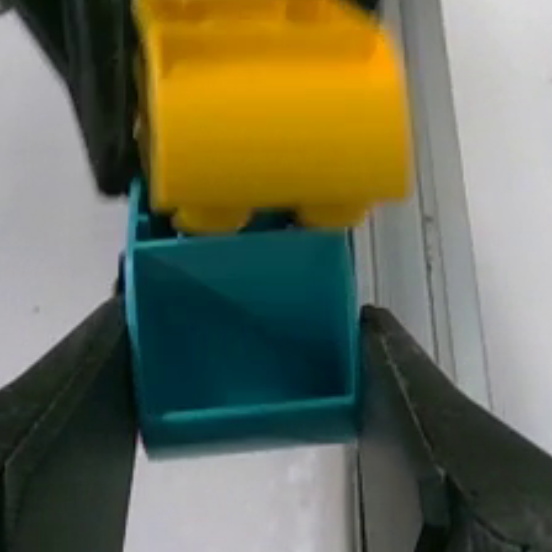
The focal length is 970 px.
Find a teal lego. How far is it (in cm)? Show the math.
Location: (245, 331)
Opposite edges: (125, 321), (359, 308)
Apparent span = √((359 − 125)² + (321 − 308)²) = 234 px
True span ≈ 3.3 cm
Depth = focal length × true span ÷ apparent span = 970 × 3.3 ÷ 234 = 13.7 cm
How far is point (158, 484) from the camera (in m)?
0.48
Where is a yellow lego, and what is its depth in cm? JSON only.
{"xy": [267, 109], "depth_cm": 11.7}
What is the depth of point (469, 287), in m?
0.47
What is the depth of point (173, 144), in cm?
11.4
